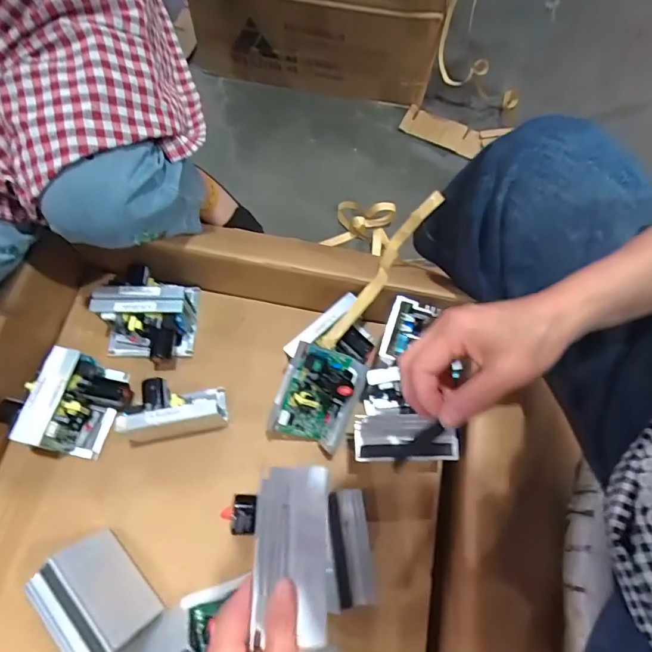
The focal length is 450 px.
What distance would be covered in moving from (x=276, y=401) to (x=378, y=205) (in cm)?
46.2

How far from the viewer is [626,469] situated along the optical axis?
36.8cm

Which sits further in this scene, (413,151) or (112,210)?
(413,151)

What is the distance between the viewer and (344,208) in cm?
90.2

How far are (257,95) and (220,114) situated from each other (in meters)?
0.093

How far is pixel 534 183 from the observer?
40.8 centimetres

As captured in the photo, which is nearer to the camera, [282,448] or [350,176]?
[282,448]

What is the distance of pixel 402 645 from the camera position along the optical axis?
0.488 meters

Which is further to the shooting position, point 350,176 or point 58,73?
point 350,176

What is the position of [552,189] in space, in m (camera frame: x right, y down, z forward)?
(0.203, -0.123, 0.403)

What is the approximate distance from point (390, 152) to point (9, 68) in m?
0.689

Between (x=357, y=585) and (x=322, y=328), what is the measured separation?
28.5 centimetres

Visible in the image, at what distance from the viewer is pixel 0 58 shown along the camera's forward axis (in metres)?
0.433

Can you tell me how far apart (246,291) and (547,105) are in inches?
35.80

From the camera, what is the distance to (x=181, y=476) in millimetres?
547

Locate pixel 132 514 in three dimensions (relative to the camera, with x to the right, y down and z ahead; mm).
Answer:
(-230, 224, 532)

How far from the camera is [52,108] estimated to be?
1.362ft

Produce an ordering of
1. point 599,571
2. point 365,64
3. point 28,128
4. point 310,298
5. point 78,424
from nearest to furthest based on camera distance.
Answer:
point 28,128 → point 599,571 → point 78,424 → point 310,298 → point 365,64

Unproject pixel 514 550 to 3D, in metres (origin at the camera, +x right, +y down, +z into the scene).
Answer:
(0.203, 0.242, 0.483)

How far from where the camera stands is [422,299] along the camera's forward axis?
55.5cm

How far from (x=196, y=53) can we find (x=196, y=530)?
3.668 feet

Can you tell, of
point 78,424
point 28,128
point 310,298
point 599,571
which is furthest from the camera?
point 310,298

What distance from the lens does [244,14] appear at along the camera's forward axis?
0.902 m
